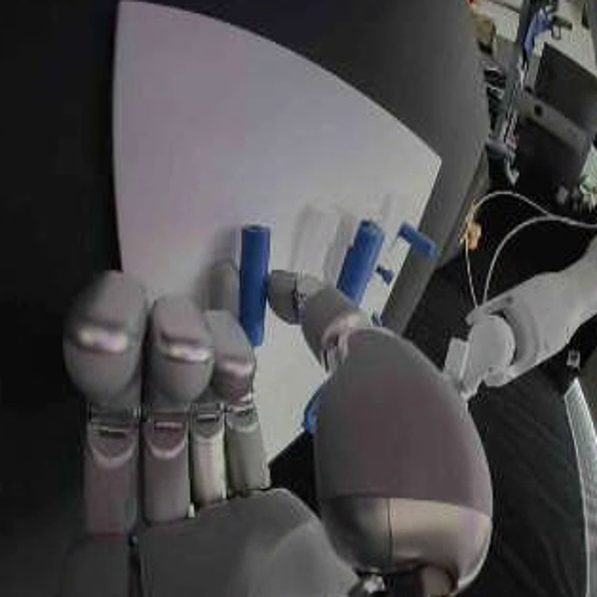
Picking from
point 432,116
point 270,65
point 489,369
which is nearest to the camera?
point 270,65

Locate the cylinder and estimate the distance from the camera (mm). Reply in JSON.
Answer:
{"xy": [255, 284], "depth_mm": 135}

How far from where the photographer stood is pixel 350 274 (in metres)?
0.202

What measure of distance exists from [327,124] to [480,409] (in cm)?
187.7

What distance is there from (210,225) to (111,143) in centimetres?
5.4

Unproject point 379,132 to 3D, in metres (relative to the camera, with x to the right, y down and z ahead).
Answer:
(0.063, -0.103, 0.182)

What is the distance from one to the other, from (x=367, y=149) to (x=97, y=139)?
6.72 inches

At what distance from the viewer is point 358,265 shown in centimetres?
19.7

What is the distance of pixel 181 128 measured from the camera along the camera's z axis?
0.087 m

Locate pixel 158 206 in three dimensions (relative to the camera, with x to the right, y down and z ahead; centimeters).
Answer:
(-5.6, -3.2, 9.4)

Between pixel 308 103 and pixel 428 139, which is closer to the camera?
pixel 308 103

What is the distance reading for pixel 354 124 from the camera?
6.22 inches

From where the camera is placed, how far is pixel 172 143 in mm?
87

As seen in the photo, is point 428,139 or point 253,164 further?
point 428,139

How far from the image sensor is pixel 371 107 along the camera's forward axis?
0.164 meters

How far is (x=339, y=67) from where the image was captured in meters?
0.128

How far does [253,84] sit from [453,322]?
2408 mm

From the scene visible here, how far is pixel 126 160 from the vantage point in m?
0.077
